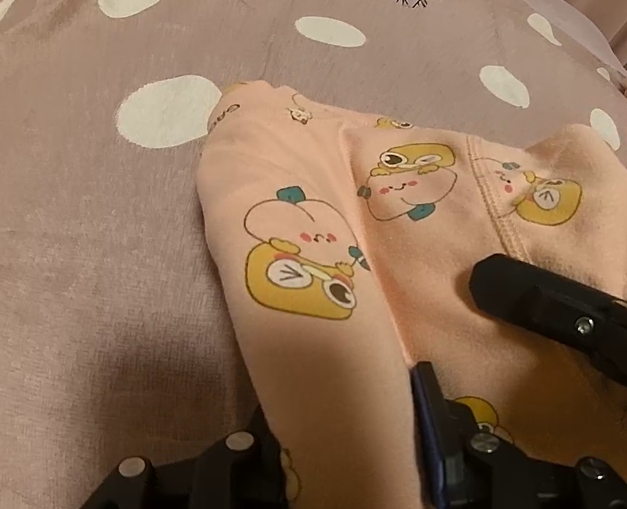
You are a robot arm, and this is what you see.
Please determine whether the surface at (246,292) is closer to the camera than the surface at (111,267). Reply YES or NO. YES
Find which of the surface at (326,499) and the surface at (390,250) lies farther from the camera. surface at (390,250)
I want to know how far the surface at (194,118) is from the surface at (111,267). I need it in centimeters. 10.1
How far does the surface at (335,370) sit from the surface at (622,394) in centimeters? 8.3
